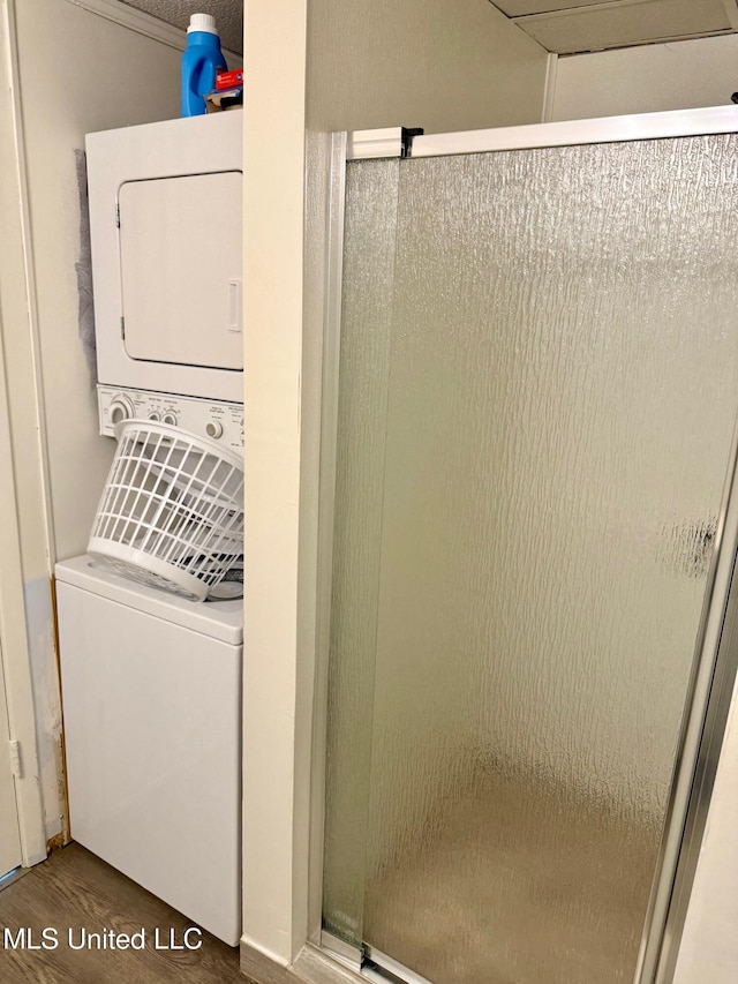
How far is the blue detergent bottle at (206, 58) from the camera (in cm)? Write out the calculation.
Opposite edges: (203, 13), (203, 114)
True size ≈ 23.0 cm
Size in pixels = 114 - 13 = 101 px
Focal length ≈ 760 px
Distance from the camera = focal length × true size / size in pixels = 760 × 23.0 / 101 = 173.1 cm
